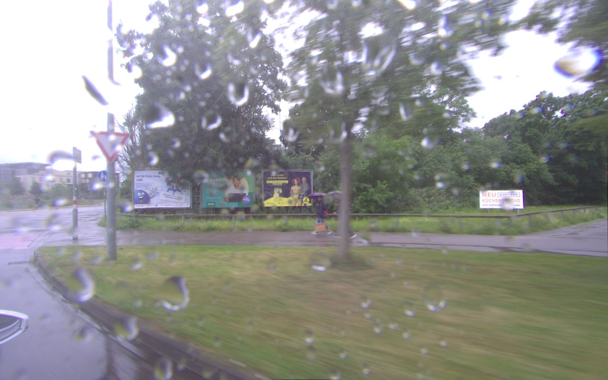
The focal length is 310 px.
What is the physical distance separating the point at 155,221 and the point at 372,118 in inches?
589

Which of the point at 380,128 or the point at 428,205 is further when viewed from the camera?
the point at 428,205

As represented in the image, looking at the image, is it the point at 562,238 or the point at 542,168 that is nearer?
the point at 562,238

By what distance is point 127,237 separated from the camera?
1252cm

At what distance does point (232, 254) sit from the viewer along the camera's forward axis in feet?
28.9

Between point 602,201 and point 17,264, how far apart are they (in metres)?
71.4

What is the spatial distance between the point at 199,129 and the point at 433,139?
27729mm

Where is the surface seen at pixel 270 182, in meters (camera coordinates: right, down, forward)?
(-2.49, -0.91, 22.91)

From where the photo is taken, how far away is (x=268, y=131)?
2374 centimetres

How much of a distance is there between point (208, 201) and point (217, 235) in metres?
9.63

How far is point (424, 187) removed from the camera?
101 feet

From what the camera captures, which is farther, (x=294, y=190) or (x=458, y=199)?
(x=458, y=199)

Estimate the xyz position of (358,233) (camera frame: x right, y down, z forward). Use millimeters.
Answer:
(2322, 1567, 13304)

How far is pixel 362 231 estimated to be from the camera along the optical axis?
529 inches

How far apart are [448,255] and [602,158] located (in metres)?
50.4

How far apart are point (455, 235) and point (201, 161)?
16.1 metres

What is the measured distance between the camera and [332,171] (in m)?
23.0

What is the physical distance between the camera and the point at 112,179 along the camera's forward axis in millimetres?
17512

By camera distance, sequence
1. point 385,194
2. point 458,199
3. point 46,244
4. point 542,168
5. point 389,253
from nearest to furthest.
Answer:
1. point 389,253
2. point 46,244
3. point 385,194
4. point 458,199
5. point 542,168

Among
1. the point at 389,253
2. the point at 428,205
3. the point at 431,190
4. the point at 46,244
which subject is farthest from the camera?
the point at 431,190

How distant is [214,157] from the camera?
19.3 meters

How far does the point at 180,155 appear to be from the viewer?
797 inches

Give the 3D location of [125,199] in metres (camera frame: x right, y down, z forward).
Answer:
(-12.10, 0.27, 21.08)
